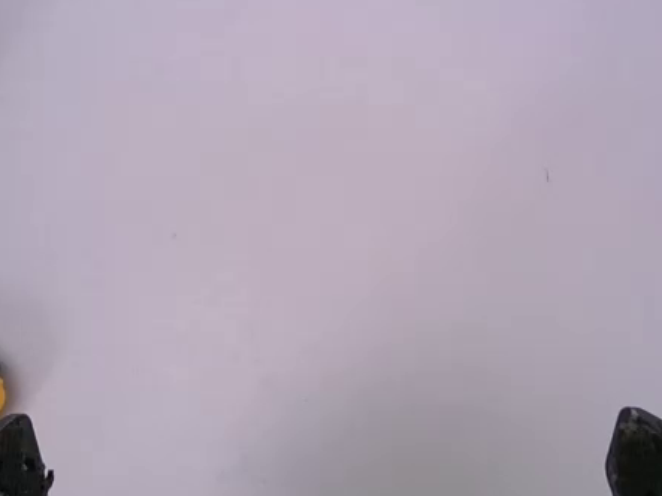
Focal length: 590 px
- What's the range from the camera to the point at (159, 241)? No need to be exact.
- 25 cm
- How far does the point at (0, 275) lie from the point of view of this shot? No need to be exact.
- 25 cm
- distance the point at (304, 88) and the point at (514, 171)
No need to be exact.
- 10 cm
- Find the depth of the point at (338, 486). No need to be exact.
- 22 cm
